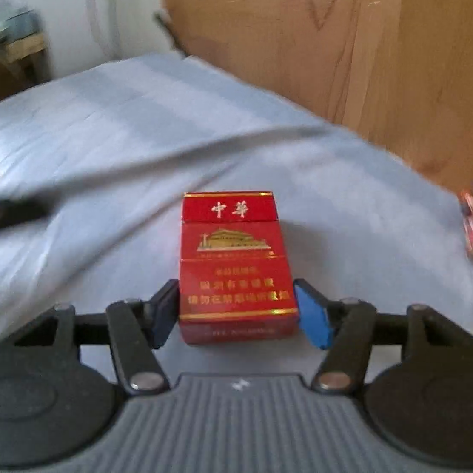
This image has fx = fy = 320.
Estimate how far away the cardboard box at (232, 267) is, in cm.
13.0
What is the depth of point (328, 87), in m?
0.296
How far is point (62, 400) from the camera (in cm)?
4.5
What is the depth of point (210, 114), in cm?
31.0
